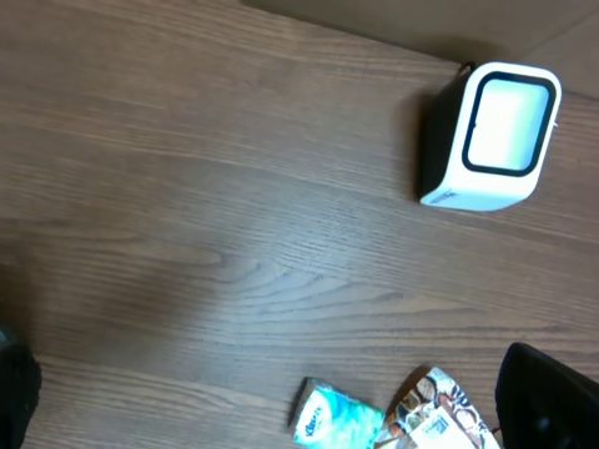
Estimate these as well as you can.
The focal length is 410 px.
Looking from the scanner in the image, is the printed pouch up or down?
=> down
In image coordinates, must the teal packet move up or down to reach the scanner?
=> up
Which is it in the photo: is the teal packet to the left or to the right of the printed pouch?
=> left
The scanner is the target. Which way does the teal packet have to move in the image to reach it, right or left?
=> right
